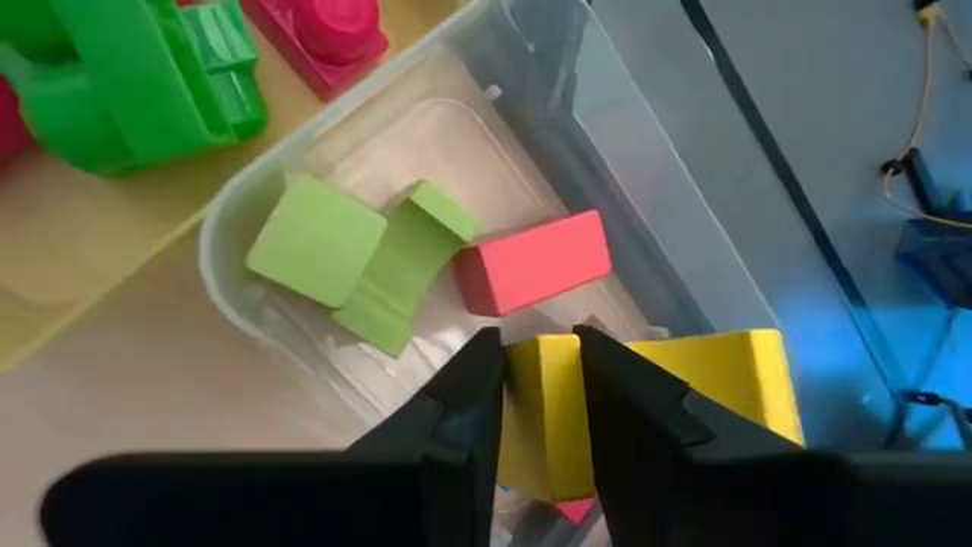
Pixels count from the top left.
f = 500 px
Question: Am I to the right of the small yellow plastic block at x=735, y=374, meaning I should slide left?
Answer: nope

